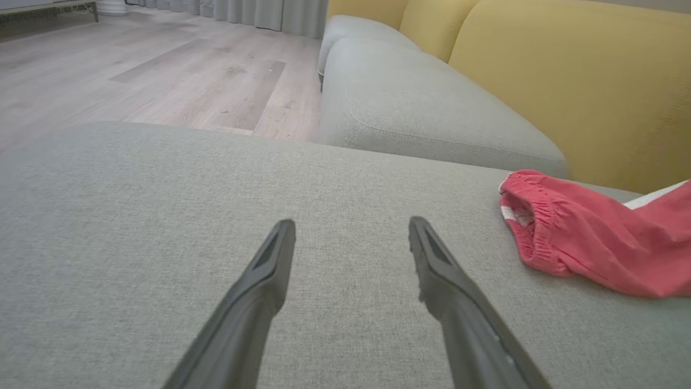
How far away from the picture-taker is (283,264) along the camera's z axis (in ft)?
0.290

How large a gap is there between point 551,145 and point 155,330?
828mm

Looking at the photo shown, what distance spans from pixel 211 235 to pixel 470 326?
20.0cm

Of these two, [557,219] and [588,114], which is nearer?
[557,219]

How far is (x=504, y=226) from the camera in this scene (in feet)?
0.940

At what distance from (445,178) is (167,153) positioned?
12.53 inches

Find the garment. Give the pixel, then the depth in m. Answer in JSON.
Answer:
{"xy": [621, 242], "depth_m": 0.236}

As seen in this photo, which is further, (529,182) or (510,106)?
(510,106)

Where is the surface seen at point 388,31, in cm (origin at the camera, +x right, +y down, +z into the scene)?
(28.9, -109.6, 198.4)

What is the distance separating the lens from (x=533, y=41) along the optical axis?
3.006 feet

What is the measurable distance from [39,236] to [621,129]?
36.41 inches

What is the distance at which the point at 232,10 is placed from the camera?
3.196m

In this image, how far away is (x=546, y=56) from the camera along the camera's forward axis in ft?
2.800

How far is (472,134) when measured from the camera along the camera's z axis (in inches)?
24.61

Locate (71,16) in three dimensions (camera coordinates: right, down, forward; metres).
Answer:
(-2.146, -1.399, 2.237)

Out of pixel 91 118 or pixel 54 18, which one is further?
pixel 54 18

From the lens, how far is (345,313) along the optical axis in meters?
0.184

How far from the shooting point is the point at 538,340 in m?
0.189
